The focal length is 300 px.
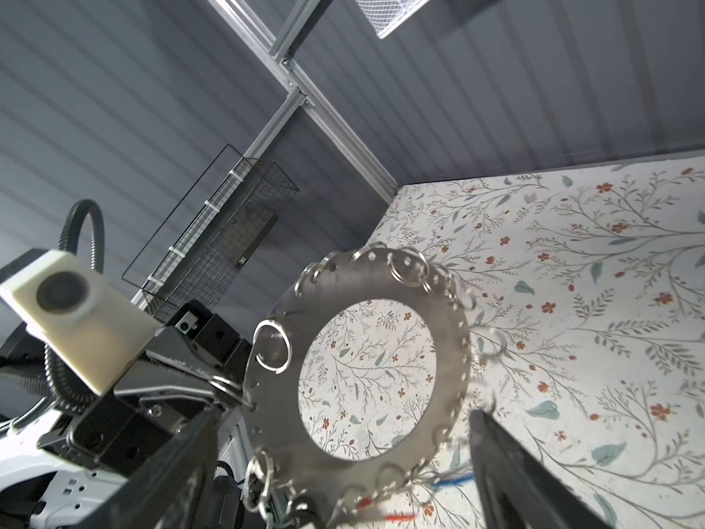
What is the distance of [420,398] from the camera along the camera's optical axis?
1.536 feet

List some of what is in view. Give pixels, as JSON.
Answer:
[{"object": "keyring", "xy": [447, 329]}]

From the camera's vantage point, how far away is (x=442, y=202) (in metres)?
0.70

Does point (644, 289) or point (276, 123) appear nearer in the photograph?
point (644, 289)

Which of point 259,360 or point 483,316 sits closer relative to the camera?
point 259,360

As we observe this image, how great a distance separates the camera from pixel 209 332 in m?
0.22

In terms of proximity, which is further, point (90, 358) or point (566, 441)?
point (566, 441)

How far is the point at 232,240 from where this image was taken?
655 millimetres

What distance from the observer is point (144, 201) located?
636mm

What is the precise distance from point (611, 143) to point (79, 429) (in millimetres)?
675

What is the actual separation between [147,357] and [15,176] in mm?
647

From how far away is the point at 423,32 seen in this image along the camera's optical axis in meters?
0.48

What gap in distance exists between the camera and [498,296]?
47.1 centimetres

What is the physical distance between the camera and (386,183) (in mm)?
923

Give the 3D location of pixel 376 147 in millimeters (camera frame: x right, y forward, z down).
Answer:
(63, 834, -309)

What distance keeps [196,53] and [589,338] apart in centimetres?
87.6

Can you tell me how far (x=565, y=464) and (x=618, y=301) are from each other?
18.4 cm

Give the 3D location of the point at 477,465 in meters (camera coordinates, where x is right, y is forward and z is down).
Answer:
(0.039, 0.097, 0.060)
